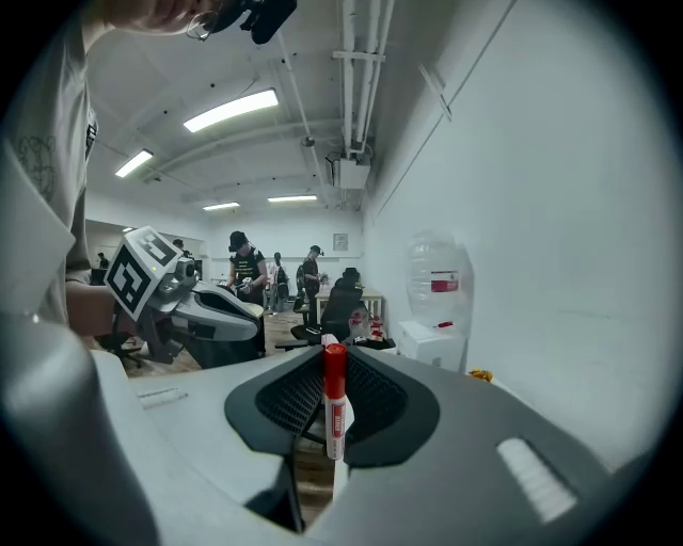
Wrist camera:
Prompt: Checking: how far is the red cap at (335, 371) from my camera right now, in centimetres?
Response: Depth: 9.7 cm.

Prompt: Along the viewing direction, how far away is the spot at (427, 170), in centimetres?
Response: The camera is 100.2 cm from the spot at (427, 170).

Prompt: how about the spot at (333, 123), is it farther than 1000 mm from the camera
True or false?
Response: True

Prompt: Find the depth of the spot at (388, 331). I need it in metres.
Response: Maybe 2.052 m.

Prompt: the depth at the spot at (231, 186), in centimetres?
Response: I'd estimate 343.9 cm.

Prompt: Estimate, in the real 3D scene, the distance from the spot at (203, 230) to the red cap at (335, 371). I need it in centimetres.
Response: About 650.7 cm, straight-line.

